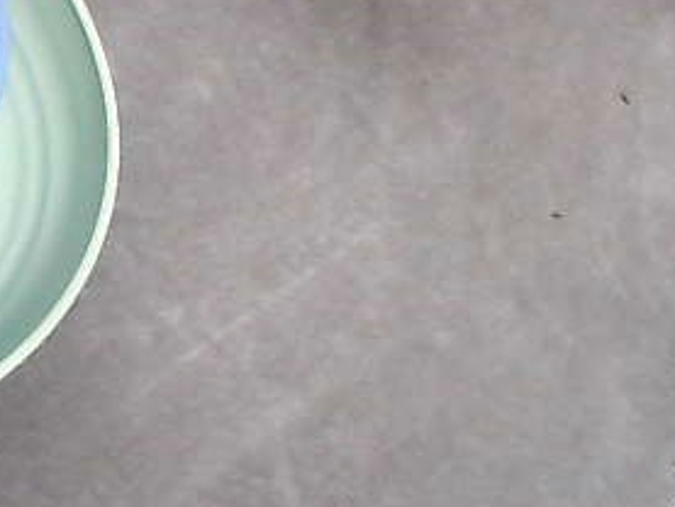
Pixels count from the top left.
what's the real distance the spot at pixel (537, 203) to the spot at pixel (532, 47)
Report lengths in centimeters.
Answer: 7.4
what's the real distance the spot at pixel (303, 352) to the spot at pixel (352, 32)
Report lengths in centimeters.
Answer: 13.3
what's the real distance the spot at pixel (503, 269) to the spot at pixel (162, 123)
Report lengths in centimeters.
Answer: 13.9
